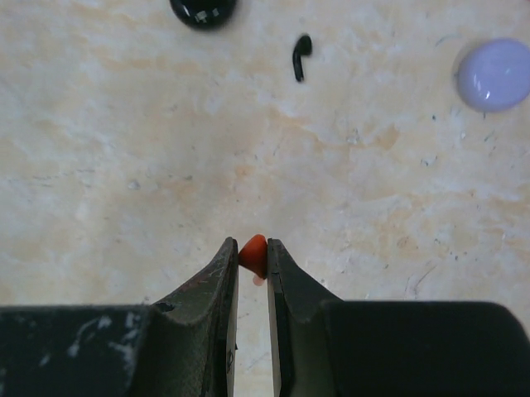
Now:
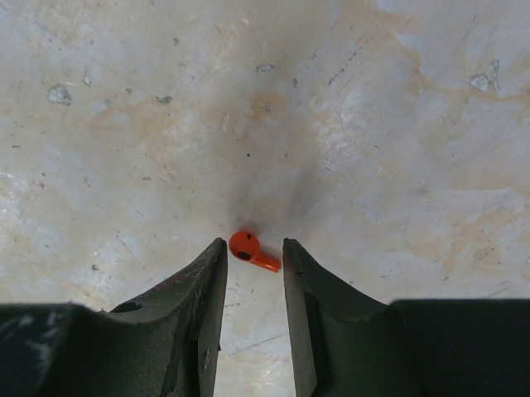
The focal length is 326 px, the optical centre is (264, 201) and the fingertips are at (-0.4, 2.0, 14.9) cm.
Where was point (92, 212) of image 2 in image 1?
[147, 255]
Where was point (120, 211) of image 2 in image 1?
[164, 251]
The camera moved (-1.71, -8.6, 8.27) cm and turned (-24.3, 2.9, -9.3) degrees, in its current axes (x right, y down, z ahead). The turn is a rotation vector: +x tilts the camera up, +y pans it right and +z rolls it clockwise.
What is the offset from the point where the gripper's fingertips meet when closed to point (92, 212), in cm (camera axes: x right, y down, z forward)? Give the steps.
In image 1: (147, 255)
Lens distortion: small
Without the rotation = (147, 255) rotated by (24.3, -2.9, 9.3) degrees = (128, 92)
Shift in y = 92 - 212 = -120 px
Pixels from centre = 92 - 201 = -109 px
Depth = (focal length * move down - pixels from centre * move ahead) / shift = (326 * (-8.6) - (-109) * 8.27) / (-120) = (-2803.6 - (-901.43)) / (-120) = -1902.17 / (-120) = 15.9 cm
Right of the camera ≈ -8.6 cm
Down from the camera ≈ 0.6 cm
Offset = (right, down, depth) - fingertips = (-8.6, 0.6, 15.9) - (-0.4, 2.0, 14.9) = (-8.2, -1.4, 1.0) cm
Would the fingertips close on that exact spot? no
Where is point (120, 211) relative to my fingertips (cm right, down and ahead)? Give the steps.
In image 1: (164, 251)
Lens distortion: small
Without the rotation = (164, 251) rotated by (24.3, -2.9, 9.3) degrees = (146, 91)
Shift in y = 91 - 211 = -120 px
Pixels from centre = 91 - 201 = -110 px
Depth = (focal length * move down - pixels from centre * move ahead) / shift = (326 * (-8.6) - (-110) * 8.27) / (-120) = (-2803.6 - (-909.7)) / (-120) = -1893.9 / (-120) = 15.8 cm
Right of the camera = (x - centre x) * depth / focal length = (120 - 264) * 15.8 / 326 = -7.0 cm
Down from the camera = (y - centre y) * depth / focal length = (211 - 201) * 15.8 / 326 = 0.5 cm
Offset = (right, down, depth) - fingertips = (-7.0, 0.5, 15.8) - (-0.4, 2.0, 14.9) = (-6.6, -1.5, 0.9) cm
Would the fingertips close on that exact spot? no
